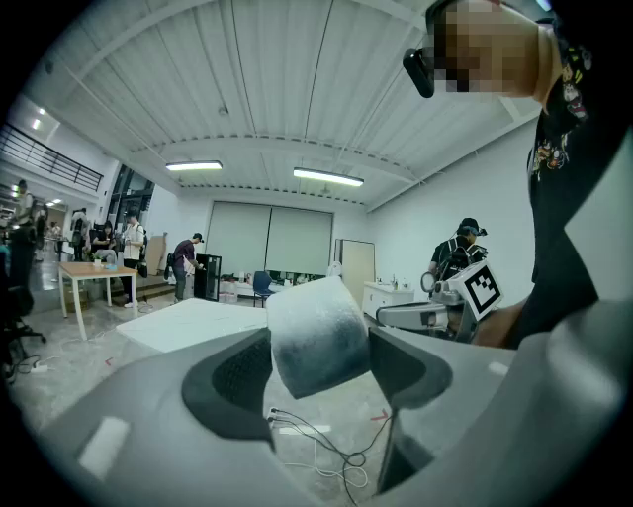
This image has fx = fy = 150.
Operator: In terms of depth, which comes first from the camera: the point at (243, 183) or the point at (199, 167)?
Robot: The point at (199, 167) is closest.
Operator: In terms of depth, which comes first from the camera: the point at (226, 152) or the point at (349, 264)?
Robot: The point at (226, 152) is closest.
Operator: In terms of depth, which comes first from the camera: the point at (416, 229) or the point at (244, 183)?
Robot: The point at (416, 229) is closest.
Operator: Depth to the point at (251, 196), please. Answer in m.
Robot: 3.7 m.
Operator: dist the point at (349, 264) to the point at (244, 183) in m?
Robot: It comes to 3.3 m.
